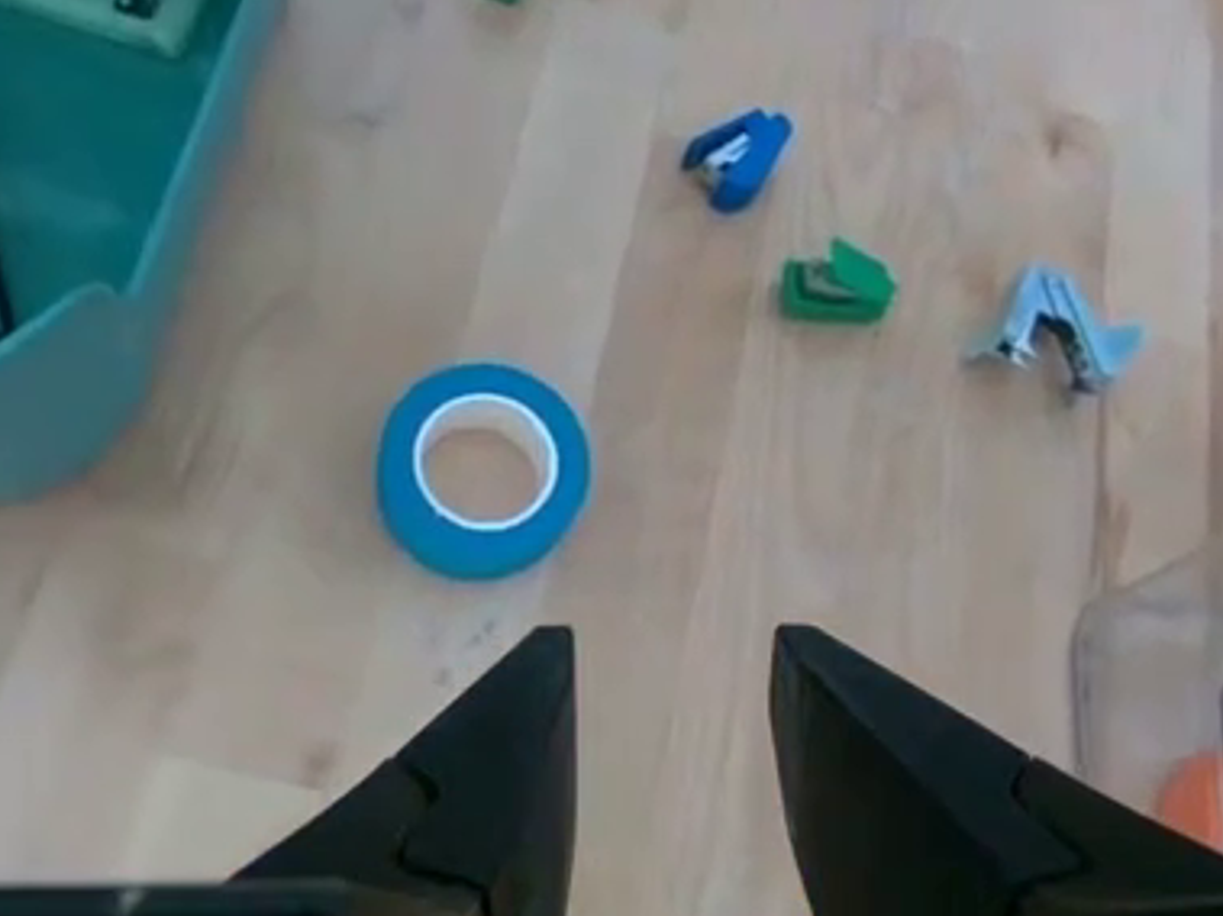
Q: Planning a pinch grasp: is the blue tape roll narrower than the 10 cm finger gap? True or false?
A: true
